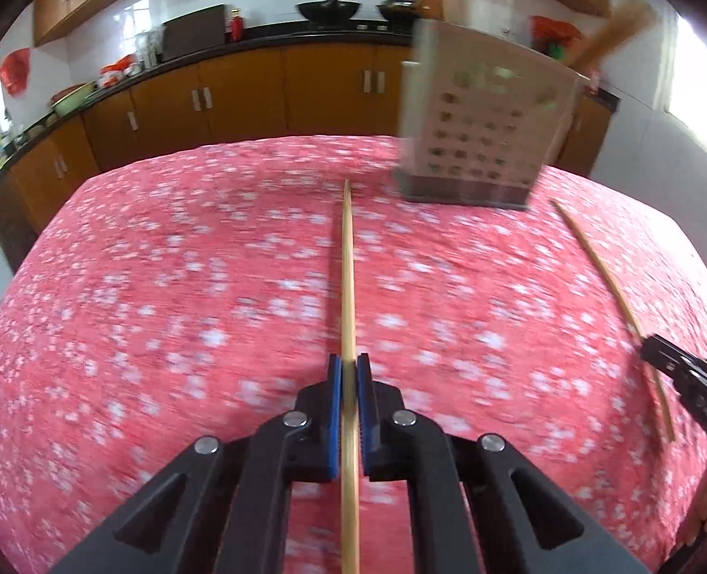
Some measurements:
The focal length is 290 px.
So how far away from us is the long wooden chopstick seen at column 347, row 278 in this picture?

It's about 15.9 cm away.

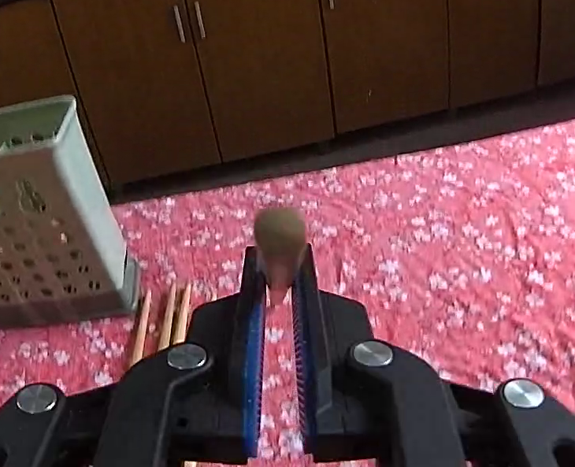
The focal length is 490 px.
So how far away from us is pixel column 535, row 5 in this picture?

It's about 140.4 cm away.

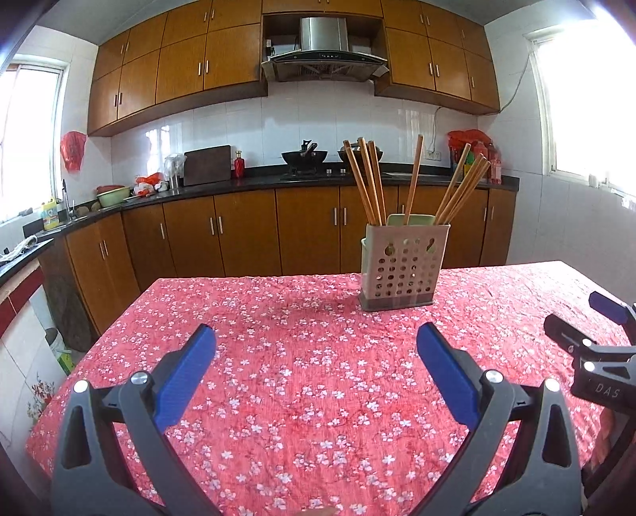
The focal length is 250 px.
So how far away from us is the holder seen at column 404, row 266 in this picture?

It's about 36.3 cm away.

